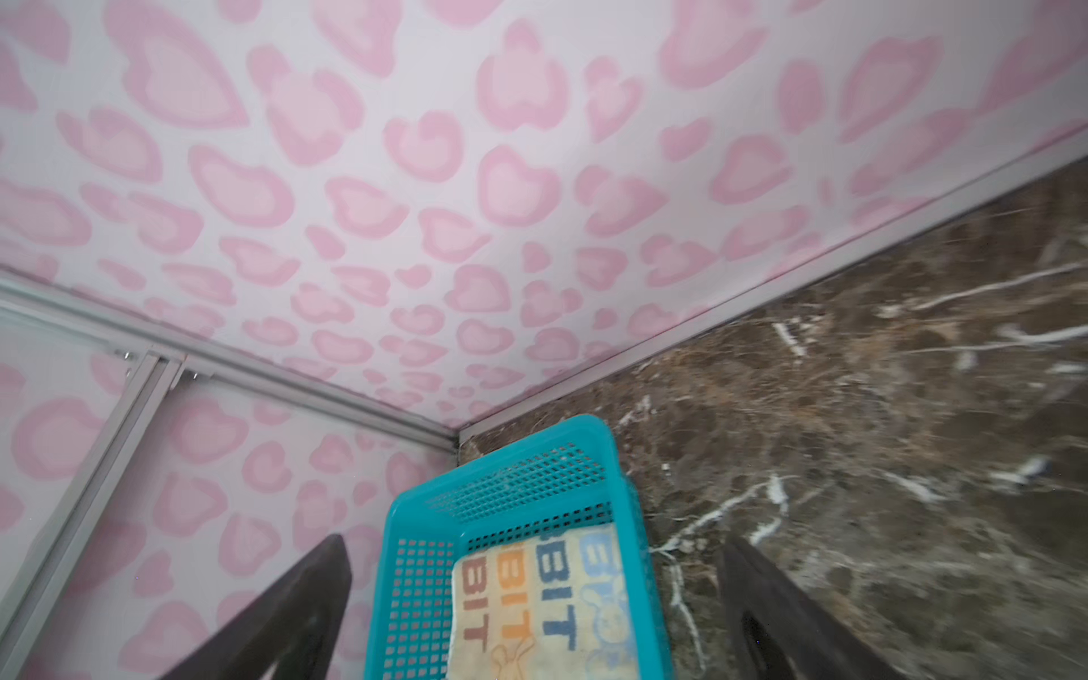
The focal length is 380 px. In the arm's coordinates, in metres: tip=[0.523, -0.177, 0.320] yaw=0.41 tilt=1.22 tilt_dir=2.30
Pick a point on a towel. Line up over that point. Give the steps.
Towel: at (542, 612)
Going straight down, the gripper lands at: (794, 607)
Error right in the picture ≈ -0.230 m
Error up in the picture ≈ 0.005 m
Picture right, in the arm's axes = (cos(yaw), sin(yaw)) = (cos(0.41), sin(0.41)) = (0.917, 0.399)
Picture up, in the arm's axes = (-sin(yaw), cos(yaw)) = (-0.399, 0.917)
Move = error right × picture right + error up × picture up = -0.230 × (0.917, 0.399) + 0.005 × (-0.399, 0.917) = (-0.213, -0.087) m
Target = tip + move = (0.523, -0.177) + (-0.213, -0.087) = (0.310, -0.264) m
Length of the move = √((-0.213)² + (-0.087)²) = 0.230 m
Already lined up (within 0.02 m)? 0.230 ≥ 0.02, so no
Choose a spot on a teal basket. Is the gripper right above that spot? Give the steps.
Teal basket: at (553, 483)
Going straight down, the gripper lands at: (794, 607)
Error right in the picture ≈ -0.191 m
Error up in the picture ≈ 0.117 m
Picture right, in the arm's axes = (cos(yaw), sin(yaw)) = (cos(0.41), sin(0.41)) = (0.917, 0.399)
Picture up, in the arm's axes = (-sin(yaw), cos(yaw)) = (-0.399, 0.917)
Move = error right × picture right + error up × picture up = -0.191 × (0.917, 0.399) + 0.117 × (-0.399, 0.917) = (-0.222, 0.031) m
Target = tip + move = (0.523, -0.177) + (-0.222, 0.031) = (0.301, -0.146) m
Length of the move = √((-0.222)² + 0.031²) = 0.224 m
Lined up (within 0.02 m)? 0.224 ≥ 0.02, so no
